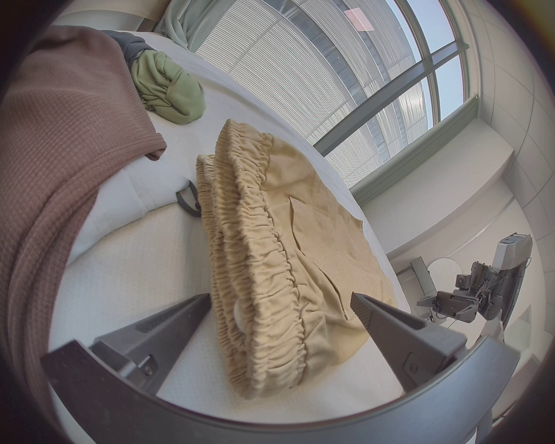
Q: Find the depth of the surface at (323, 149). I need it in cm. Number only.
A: 131.2
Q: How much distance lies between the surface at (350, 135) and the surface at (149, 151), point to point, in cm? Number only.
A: 163.0
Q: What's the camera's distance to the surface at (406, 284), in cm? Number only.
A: 178.2
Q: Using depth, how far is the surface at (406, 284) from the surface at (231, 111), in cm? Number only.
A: 286.8
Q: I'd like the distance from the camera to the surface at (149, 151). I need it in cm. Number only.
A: 7.2
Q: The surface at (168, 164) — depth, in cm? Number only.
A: 9.2
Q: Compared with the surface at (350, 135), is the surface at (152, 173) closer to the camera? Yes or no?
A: Yes.
